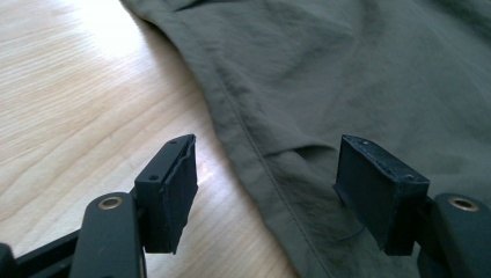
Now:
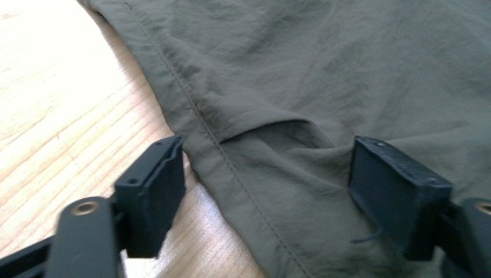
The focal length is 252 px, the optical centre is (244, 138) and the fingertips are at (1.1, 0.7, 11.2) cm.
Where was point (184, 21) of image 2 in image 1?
[232, 45]
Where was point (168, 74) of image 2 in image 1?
[220, 91]
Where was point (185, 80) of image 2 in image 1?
[235, 98]
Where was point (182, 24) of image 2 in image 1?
[230, 48]
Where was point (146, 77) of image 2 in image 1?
[203, 92]
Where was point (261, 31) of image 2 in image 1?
[295, 60]
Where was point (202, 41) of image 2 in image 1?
[244, 63]
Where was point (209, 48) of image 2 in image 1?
[250, 70]
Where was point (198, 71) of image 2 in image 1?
[248, 92]
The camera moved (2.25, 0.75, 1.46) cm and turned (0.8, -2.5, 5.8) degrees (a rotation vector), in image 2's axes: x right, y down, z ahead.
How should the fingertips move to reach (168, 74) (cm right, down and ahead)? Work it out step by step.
Same point in image 1: (220, 91)
Lens distortion: small
Corrected for the turn = (220, 91) rotated by (-0.8, 2.5, -5.8) degrees = (227, 97)
Parallax in x = 227 − 168 = 59 px
Pixels from centre = 227 − 244 = -17 px
Depth = (focal length × move right − pixels from centre × move ahead) / parallax = (252 × 2.25 − (-17) × 1.46) / 59 = (567 − (-24.82)) / 59 = 591.82 / 59 = 10.0 cm
Right of the camera = (x − centre x) × depth / focal length = (168 − 244) × 10.0 / 252 = -3.0 cm
Down from the camera = (y − centre y) × depth / focal length = (74 − 138) × 10.0 / 252 = -2.5 cm
Offset = (right, down, depth) − fingertips = (-3.0, -2.5, 10.0) − (1.1, 0.7, 11.2) = (-4.1, -3.2, -1.2) cm
Between the fingers? no
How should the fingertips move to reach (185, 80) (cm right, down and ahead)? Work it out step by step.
Same point in image 1: (235, 98)
Lens distortion: small
Corrected for the turn = (235, 98) rotated by (-0.8, 2.5, -5.8) degrees = (242, 102)
Parallax in x = 242 − 185 = 57 px
Pixels from centre = 242 − 244 = -2 px
Depth = (focal length × move right − pixels from centre × move ahead) / parallax = (252 × 2.25 − (-2) × 1.46) / 57 = (567 − (-2.92)) / 57 = 569.92 / 57 = 10.0 cm
Right of the camera = (x − centre x) × depth / focal length = (185 − 244) × 10.0 / 252 = -2.3 cm
Down from the camera = (y − centre y) × depth / focal length = (80 − 138) × 10.0 / 252 = -2.3 cm
Offset = (right, down, depth) − fingertips = (-2.3, -2.3, 10.0) − (1.1, 0.7, 11.2) = (-3.4, -3.0, -1.2) cm
Between the fingers? no
